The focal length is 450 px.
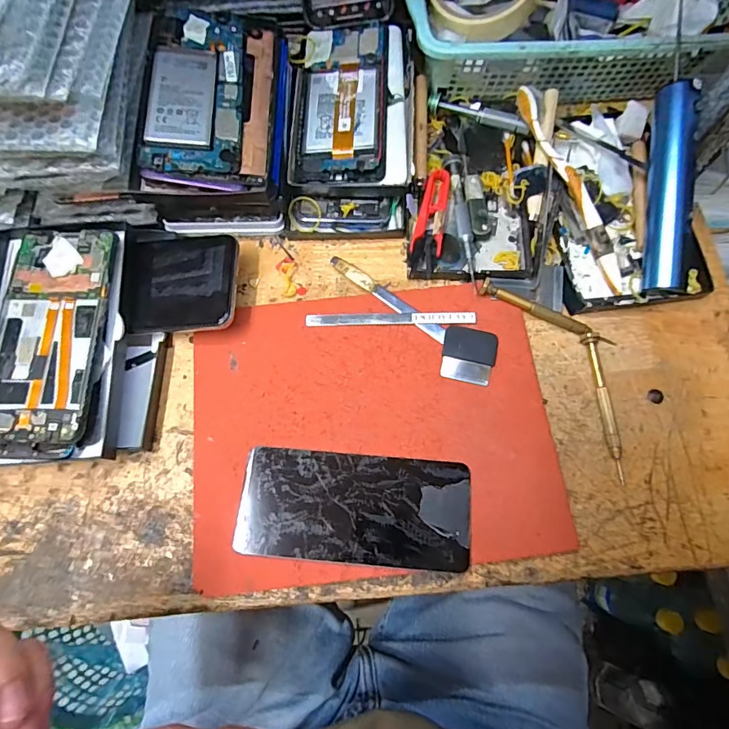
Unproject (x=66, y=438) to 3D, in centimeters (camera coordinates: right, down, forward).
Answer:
(-19.5, 4.8, 29.6)

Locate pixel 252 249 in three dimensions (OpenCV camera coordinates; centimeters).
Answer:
(-9.3, -9.5, 37.7)

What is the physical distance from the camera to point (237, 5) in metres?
0.385

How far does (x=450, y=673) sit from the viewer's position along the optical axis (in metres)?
0.428

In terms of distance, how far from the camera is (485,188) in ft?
1.246

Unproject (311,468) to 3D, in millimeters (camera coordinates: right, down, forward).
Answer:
(-37, 73, 317)

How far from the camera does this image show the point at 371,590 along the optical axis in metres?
0.298

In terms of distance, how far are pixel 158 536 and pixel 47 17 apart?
0.323 m

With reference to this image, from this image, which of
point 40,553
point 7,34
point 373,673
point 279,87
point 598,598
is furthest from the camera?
point 598,598

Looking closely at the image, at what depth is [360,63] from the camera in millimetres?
380

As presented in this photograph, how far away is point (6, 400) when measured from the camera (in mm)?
306

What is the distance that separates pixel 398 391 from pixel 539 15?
366mm

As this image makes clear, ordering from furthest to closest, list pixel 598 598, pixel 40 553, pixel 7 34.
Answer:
pixel 598 598
pixel 40 553
pixel 7 34

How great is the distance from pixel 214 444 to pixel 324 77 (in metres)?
0.312

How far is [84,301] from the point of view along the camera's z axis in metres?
0.325

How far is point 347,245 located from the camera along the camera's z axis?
37.9 cm

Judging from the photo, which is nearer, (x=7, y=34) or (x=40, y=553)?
(x=7, y=34)

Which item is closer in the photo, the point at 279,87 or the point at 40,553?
the point at 40,553

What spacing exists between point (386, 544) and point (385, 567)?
1.5 centimetres

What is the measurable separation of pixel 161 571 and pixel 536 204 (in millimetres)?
388

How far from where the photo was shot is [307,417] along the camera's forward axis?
0.330 meters

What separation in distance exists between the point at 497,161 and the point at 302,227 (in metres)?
0.175
